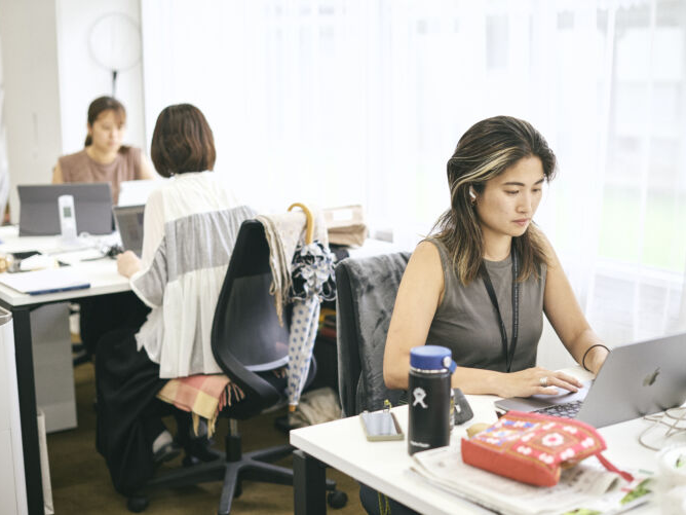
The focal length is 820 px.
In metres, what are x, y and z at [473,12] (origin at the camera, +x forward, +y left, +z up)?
(2.87, -0.46, 0.86)

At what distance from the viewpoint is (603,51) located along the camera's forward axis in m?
2.44

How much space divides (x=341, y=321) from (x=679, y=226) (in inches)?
43.4

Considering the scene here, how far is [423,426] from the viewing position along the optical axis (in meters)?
1.27

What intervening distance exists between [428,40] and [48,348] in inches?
74.9

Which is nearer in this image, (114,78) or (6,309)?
(6,309)

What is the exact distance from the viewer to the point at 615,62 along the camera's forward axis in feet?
7.92

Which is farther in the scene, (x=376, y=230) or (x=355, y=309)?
(x=376, y=230)

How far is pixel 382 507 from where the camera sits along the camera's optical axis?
5.25ft

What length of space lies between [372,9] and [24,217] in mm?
1712

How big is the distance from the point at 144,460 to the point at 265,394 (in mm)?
488

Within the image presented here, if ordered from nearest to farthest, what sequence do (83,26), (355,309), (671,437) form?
(671,437) < (355,309) < (83,26)

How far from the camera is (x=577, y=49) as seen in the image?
2502 mm

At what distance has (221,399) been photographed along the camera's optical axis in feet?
8.05

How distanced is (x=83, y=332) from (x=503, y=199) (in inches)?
91.6

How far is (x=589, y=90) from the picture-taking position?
249 cm

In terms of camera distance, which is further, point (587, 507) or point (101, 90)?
point (101, 90)

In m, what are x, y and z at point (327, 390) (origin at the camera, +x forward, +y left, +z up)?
(3.23, 0.06, -0.52)

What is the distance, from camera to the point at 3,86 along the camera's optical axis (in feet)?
17.7

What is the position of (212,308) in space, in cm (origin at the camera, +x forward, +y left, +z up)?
(250, 40, -16)

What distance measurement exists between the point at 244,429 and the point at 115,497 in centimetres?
68

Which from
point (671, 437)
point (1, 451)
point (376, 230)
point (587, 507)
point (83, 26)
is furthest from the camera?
point (83, 26)

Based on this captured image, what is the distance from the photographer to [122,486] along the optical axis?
8.59 ft
